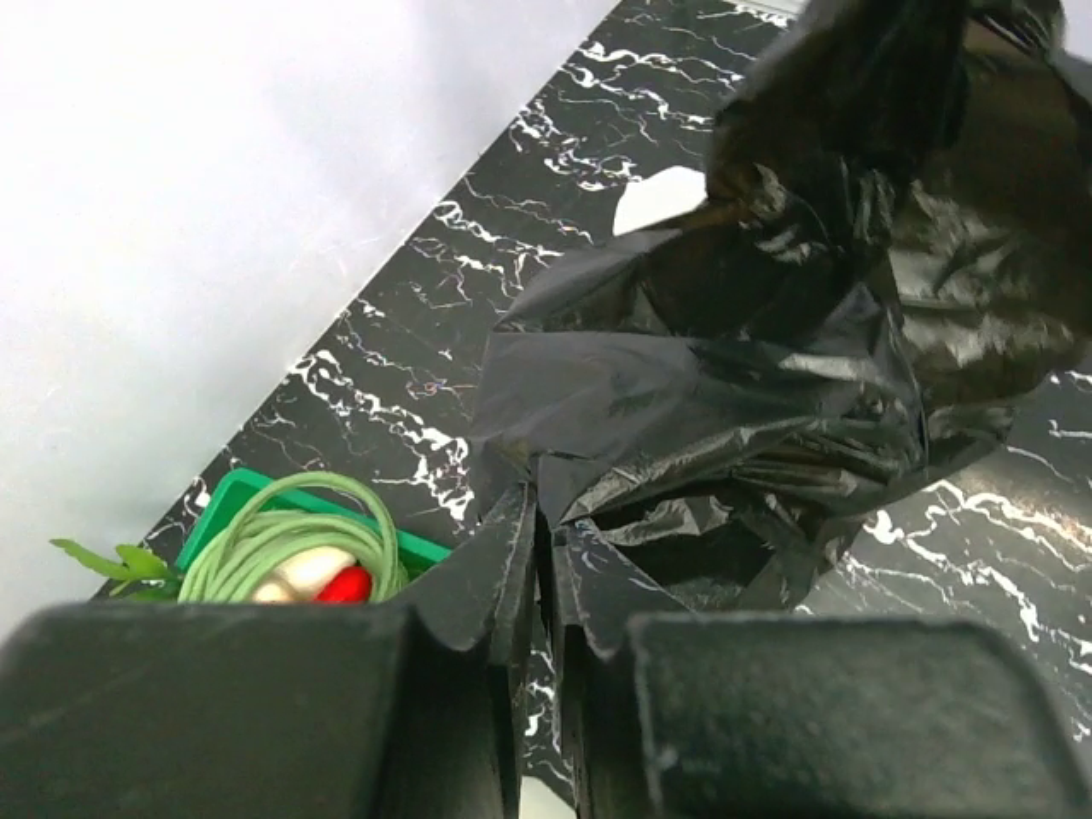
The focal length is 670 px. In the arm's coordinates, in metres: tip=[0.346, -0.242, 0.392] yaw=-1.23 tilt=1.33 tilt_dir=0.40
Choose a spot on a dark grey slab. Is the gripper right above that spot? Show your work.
Dark grey slab: pixel (992, 546)
Where the gripper would land: (664, 668)
Error right in the picture ≈ 0.233 m
Error up in the picture ≈ 0.076 m
Picture right, in the arm's axes = (cos(yaw), sin(yaw)) = (cos(-1.23), sin(-1.23)) = (0.334, -0.942)
Picture up, in the arm's axes = (-sin(yaw), cos(yaw)) = (0.942, 0.334)
Move = error right * picture right + error up * picture up = 0.233 * (0.334, -0.942) + 0.076 * (0.942, 0.334) = (0.149, -0.194) m
Target = tip + move = (0.346, -0.242) + (0.149, -0.194) = (0.495, -0.436) m
Distance to move = sqrt(0.149^2 + (-0.194)^2) = 0.245 m
Lined up (within 0.02 m)? 0.245 >= 0.02, so no
